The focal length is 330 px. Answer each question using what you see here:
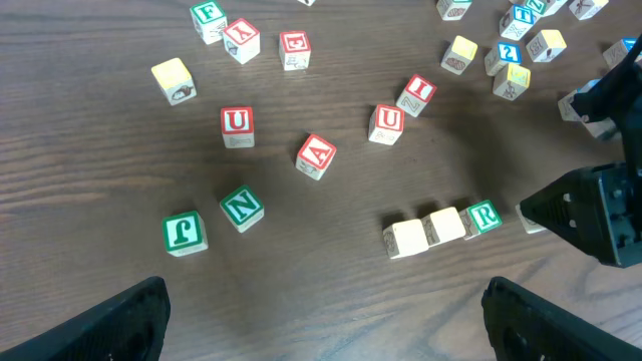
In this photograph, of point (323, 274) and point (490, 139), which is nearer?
point (323, 274)

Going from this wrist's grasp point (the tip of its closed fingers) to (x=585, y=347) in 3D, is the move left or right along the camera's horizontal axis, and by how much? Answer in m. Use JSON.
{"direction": "right", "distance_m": 0.051}

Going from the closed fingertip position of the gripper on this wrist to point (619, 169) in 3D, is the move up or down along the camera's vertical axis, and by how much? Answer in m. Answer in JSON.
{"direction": "up", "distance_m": 0.041}

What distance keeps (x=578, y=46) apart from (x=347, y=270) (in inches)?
19.75

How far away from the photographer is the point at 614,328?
33.8 cm

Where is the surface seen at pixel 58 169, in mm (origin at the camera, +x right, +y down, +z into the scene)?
(-247, -11, 301)

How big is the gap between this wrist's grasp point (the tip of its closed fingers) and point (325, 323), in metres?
0.218

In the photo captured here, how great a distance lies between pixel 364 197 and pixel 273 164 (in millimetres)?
101

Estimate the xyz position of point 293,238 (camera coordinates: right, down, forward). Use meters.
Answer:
(-0.029, 0.055, 0.315)

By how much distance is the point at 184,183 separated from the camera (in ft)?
1.039

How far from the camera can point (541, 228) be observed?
1.087ft

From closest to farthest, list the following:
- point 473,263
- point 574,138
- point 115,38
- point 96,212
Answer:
point 96,212, point 473,263, point 115,38, point 574,138

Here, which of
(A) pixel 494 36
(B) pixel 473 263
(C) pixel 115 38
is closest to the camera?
(B) pixel 473 263

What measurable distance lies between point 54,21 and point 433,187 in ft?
1.502

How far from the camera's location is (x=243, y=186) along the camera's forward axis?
0.965ft

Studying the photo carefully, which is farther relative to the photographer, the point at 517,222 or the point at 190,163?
the point at 517,222

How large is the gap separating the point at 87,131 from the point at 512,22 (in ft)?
1.760

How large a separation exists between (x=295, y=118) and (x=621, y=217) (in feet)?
0.944

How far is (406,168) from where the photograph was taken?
0.363m

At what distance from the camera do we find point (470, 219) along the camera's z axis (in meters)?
0.321

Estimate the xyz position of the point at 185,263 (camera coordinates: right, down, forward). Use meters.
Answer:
(-0.124, 0.074, 0.291)

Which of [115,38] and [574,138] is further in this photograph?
[574,138]

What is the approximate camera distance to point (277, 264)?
30.4cm

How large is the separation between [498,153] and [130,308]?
0.412m

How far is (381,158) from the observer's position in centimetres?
36.3

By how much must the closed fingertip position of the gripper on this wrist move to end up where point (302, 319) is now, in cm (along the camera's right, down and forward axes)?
(-1.8, 9.0, 19.5)

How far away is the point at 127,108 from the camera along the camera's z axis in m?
0.334
